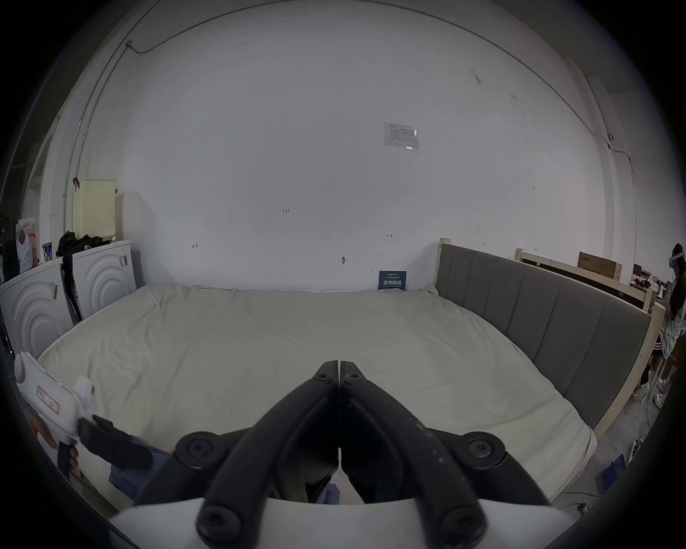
Question: does point (225, 387) sit closer to the lens than point (366, 147) does
(A) No
(B) Yes
Answer: (B)

Question: What's the camera depth reading for point (297, 236)?
(A) 179 cm
(B) 115 cm
Answer: (B)

Question: What's the distance to point (468, 231) from the camera position?
(A) 121 cm
(B) 77 cm
(C) 294 cm
(D) 189 cm
Answer: (A)

Question: Measure point (468, 231) to point (225, 387), straight line.
(A) 152 cm
(B) 108 cm
Answer: (A)

Question: the depth at point (193, 290)?
(A) 68 cm
(B) 102 cm
Answer: (B)

Question: How far off is point (496, 264) from whoever took this picture?
(A) 141 cm
(B) 303 cm
(C) 66 cm
Answer: (C)

Question: What distance separates point (496, 264) from point (297, 236)?
(A) 102 cm
(B) 69 cm
(C) 150 cm
(D) 220 cm
Answer: (A)

Question: What's the z-distance of point (231, 322) from the camera?
(A) 44 cm
(B) 117 cm
(C) 72 cm
Answer: (C)

